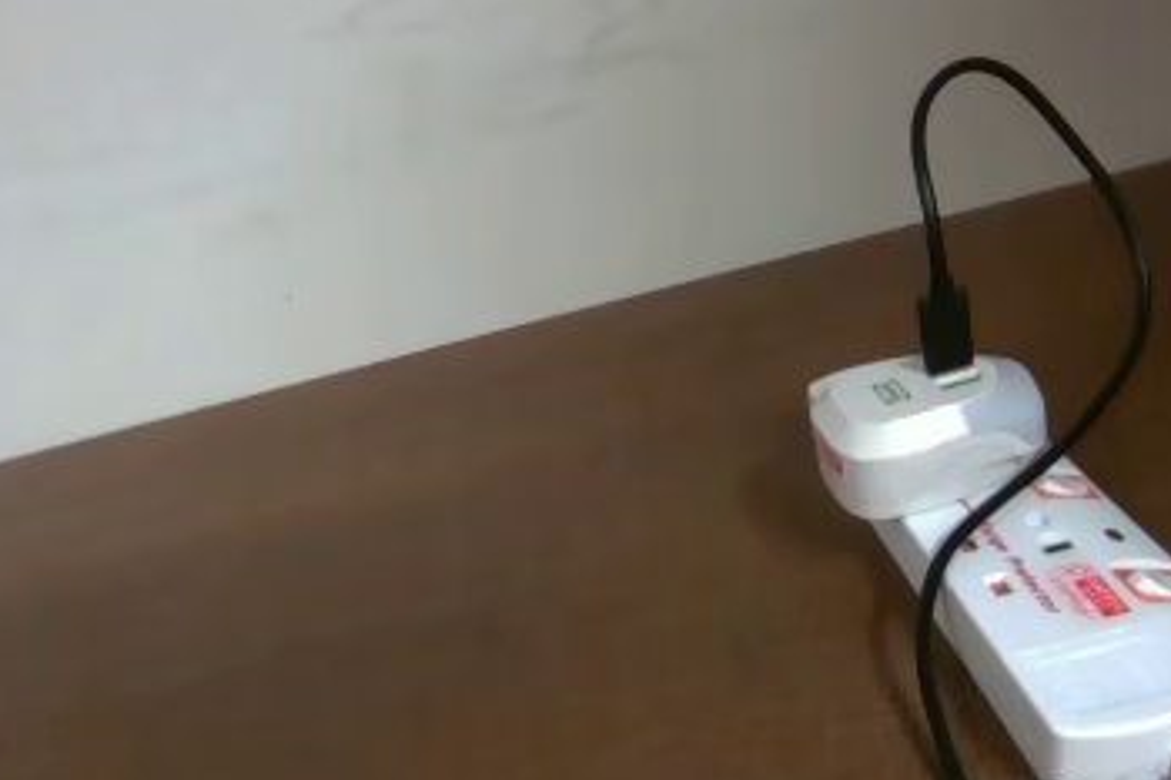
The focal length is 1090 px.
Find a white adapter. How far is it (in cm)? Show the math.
Position in the image: (925, 443)
Edge pixels: (821, 452), (1041, 408)
Apparent span = √((1041 - 821)² + (452 - 408)²) = 224 px
True span ≈ 7.0 cm
Distance = focal length · true span / apparent span = 1090 · 7.0 / 224 = 34.1 cm
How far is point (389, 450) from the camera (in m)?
0.539
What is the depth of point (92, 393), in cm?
63.1
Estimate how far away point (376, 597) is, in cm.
43.2
